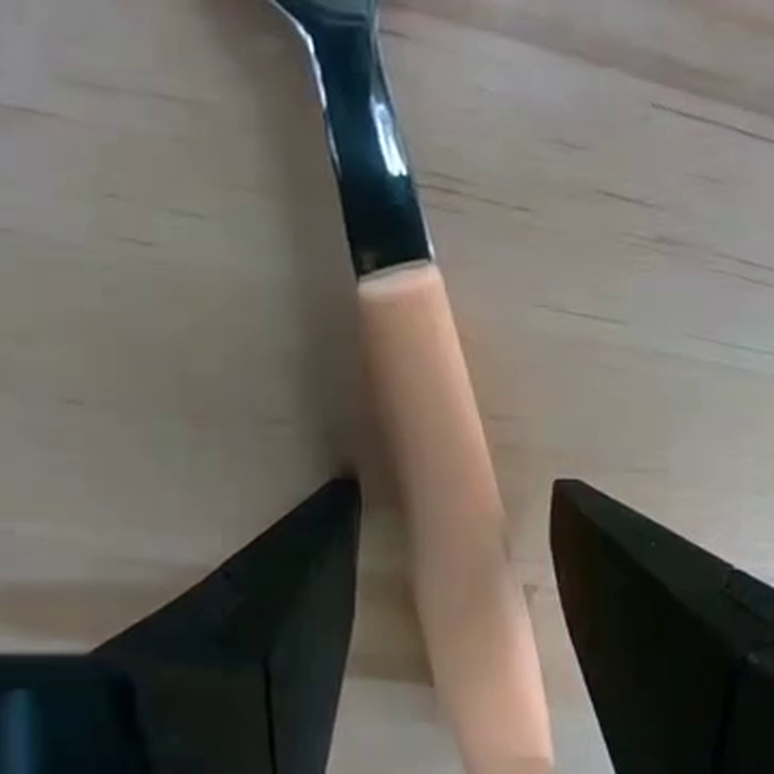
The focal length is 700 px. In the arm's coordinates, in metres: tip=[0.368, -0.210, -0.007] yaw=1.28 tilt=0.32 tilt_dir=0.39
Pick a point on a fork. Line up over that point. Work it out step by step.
Fork: pixel (426, 409)
Where the gripper would land: (462, 514)
Offset right in the image ≈ -0.005 m
Offset up in the image ≈ 0.021 m
Image right, in the arm's axes = (cos(yaw), sin(yaw)) = (cos(1.28), sin(1.28)) = (0.287, 0.958)
Image up, in the arm's axes = (-sin(yaw), cos(yaw)) = (-0.958, 0.287)
Move = offset right × image right + offset up × image up = -0.005 × (0.287, 0.958) + 0.021 × (-0.958, 0.287) = (-0.022, 0.001) m
Target = tip + move = (0.368, -0.210) + (-0.022, 0.001) = (0.346, -0.209) m
Distance to move = √((-0.022)² + 0.001²) = 0.022 m
Lined up before the move (within 0.02 m)? 0.022 ≥ 0.02, so no
